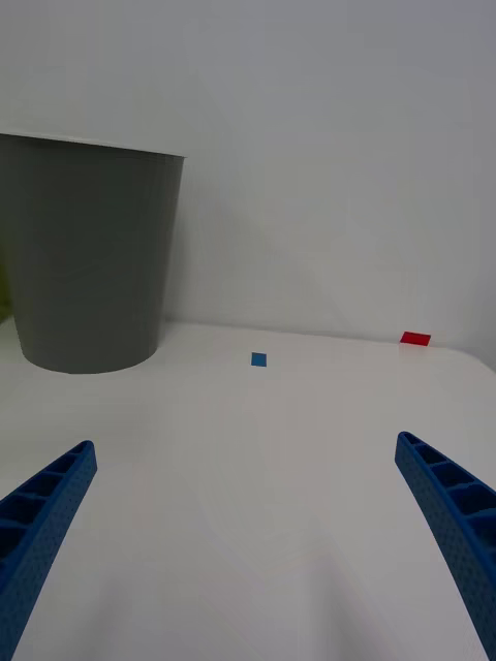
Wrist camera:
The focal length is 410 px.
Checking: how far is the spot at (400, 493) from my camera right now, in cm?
About 31.5 cm.

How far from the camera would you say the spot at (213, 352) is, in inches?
It's 20.5 in away.

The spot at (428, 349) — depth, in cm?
61.8 cm, roughly.

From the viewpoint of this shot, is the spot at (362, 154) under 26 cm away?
no

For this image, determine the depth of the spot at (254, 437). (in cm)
Close to 36.4 cm.

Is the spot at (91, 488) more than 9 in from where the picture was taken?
yes

